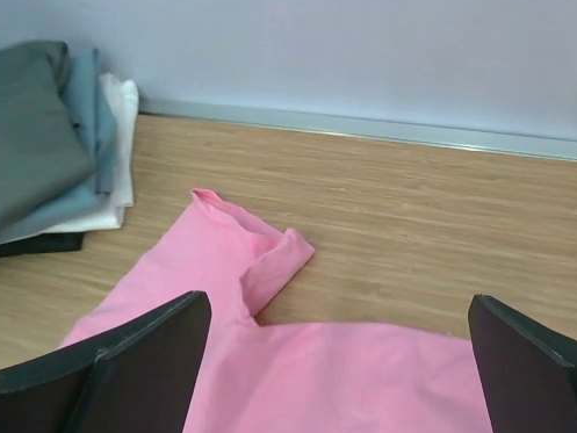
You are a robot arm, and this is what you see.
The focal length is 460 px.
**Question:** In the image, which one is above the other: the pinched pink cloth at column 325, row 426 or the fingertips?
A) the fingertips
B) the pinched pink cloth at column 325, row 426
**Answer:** A) the fingertips

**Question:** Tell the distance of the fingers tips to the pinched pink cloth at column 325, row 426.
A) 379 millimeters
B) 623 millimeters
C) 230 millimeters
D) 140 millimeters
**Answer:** C) 230 millimeters

